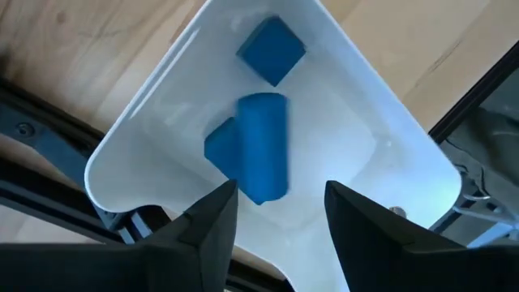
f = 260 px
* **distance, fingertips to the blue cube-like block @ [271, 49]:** 102 millimetres
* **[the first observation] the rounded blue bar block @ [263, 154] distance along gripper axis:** 74 millimetres
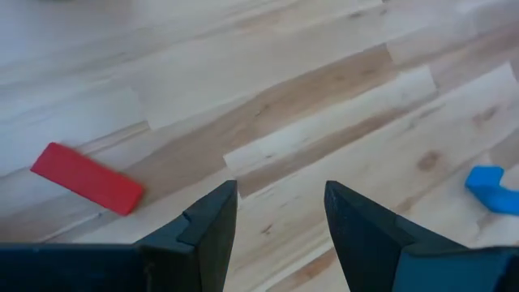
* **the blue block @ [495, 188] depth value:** 307 millimetres
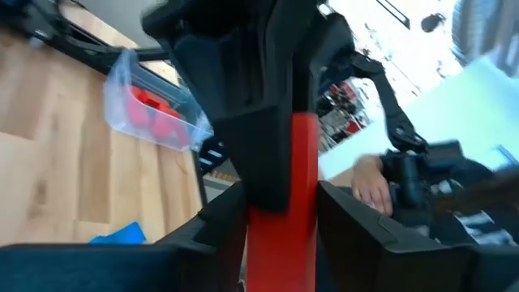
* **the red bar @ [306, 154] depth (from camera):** 93 millimetres
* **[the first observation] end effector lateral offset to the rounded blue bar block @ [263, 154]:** left 9 millimetres
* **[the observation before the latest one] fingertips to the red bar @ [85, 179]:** 169 millimetres
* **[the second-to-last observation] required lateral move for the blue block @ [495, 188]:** right
